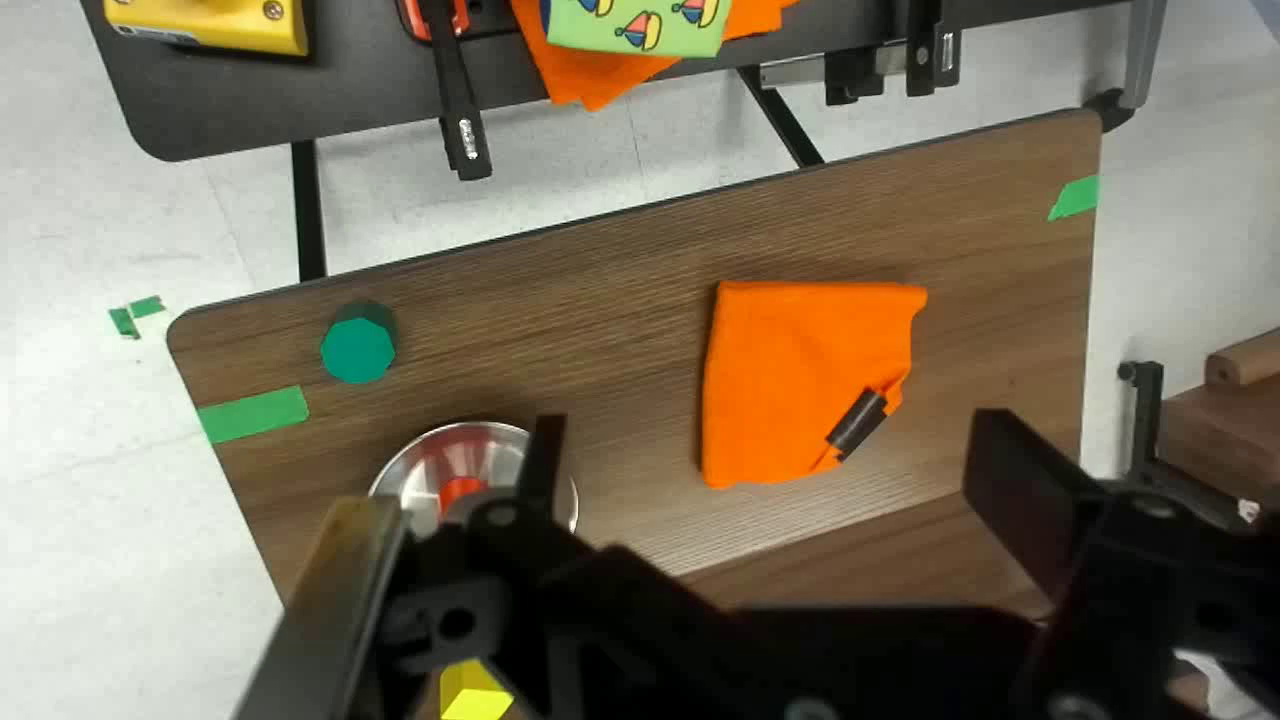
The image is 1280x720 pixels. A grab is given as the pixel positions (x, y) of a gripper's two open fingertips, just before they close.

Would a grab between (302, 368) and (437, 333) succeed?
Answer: Yes

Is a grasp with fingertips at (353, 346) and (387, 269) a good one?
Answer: No

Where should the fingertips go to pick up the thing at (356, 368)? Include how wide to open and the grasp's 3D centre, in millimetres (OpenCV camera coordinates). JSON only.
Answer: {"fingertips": [[312, 317], [413, 348]], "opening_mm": 59, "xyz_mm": [-164, -17, 433]}

